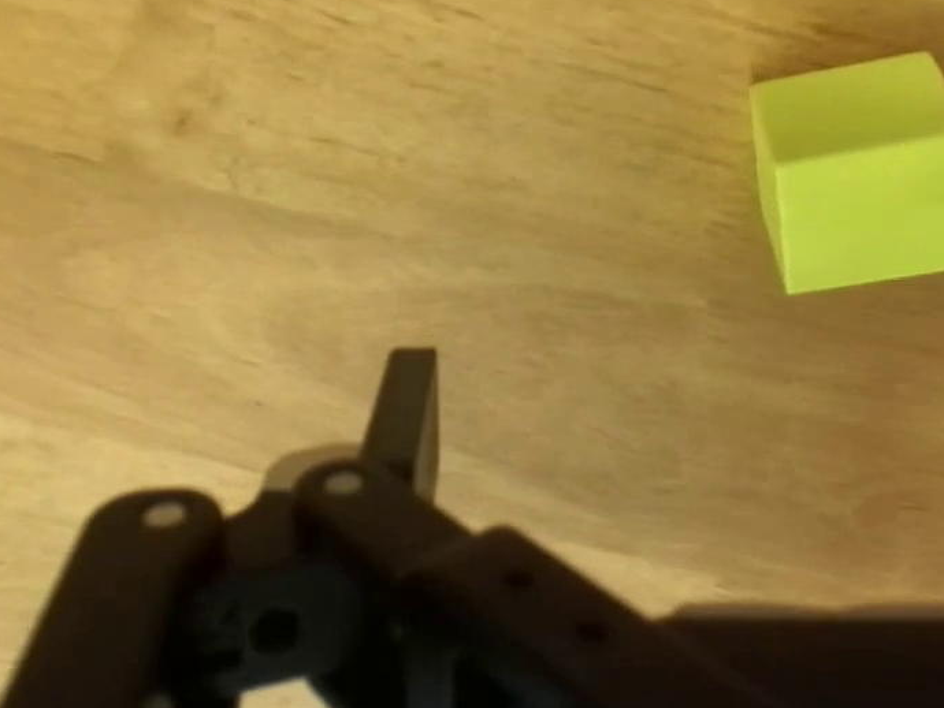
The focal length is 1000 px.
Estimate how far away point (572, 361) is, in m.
0.229
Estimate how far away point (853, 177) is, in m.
0.173
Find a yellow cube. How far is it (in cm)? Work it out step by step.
Location: (866, 149)
Edges: (852, 65), (884, 279)
Apparent span = √((884 - 852)² + (279 - 65)²) = 216 px
Real span ≈ 4.0 cm
Distance = focal length × real span / apparent span = 1000 × 4.0 / 216 = 18.5 cm
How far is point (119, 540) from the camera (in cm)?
10.3
